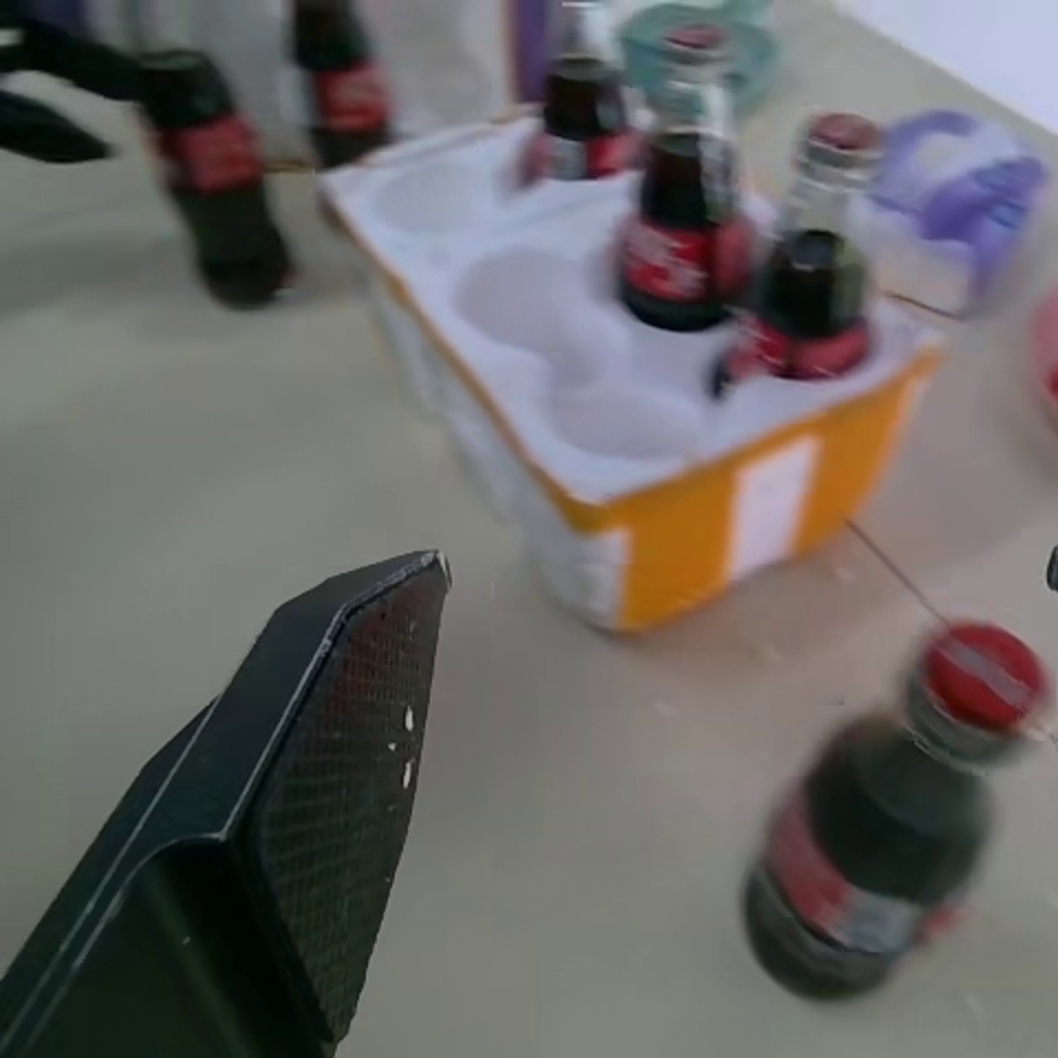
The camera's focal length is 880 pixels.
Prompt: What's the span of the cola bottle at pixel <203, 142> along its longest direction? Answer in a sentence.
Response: It's 137mm long.

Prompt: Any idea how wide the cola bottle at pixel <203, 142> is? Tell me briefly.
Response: 50mm wide.

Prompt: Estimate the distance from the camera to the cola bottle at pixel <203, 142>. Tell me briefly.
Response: Roughly 439mm.

